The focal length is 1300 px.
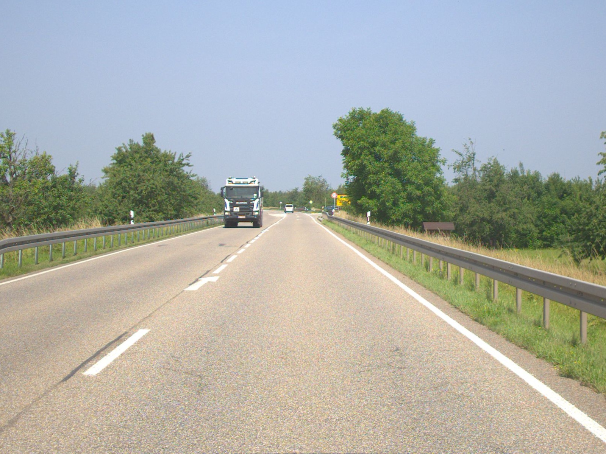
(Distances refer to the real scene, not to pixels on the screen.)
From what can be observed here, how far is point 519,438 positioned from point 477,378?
9.42 ft

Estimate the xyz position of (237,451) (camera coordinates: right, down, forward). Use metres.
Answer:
(-0.40, 1.38, 8.01)

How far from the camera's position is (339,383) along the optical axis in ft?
36.1

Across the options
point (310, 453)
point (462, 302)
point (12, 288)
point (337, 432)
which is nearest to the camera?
point (310, 453)

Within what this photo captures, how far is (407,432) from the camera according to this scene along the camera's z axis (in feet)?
28.4

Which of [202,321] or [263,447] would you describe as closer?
[263,447]

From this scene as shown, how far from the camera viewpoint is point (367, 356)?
42.5ft

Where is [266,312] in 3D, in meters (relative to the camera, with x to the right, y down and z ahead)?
(-0.52, 1.20, 18.40)

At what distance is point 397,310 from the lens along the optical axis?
1893 centimetres

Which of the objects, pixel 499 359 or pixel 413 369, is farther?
pixel 499 359

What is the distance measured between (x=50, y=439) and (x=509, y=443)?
9.64ft

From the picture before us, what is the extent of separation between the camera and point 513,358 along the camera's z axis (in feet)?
42.4

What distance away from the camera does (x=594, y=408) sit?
979 centimetres

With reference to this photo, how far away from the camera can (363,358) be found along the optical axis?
42.0 feet

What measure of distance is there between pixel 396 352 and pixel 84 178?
51195 millimetres

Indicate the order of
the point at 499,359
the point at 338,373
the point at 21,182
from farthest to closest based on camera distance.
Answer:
the point at 21,182 > the point at 499,359 > the point at 338,373

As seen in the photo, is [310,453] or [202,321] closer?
[310,453]

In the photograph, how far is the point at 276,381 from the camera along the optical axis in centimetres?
1120

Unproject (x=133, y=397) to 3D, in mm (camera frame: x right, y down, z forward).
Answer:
(-1337, 1330, 10232)

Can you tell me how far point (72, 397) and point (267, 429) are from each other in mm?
2066

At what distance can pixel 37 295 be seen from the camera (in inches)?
858

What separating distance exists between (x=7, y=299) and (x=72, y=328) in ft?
17.5

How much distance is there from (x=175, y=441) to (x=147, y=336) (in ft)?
21.5
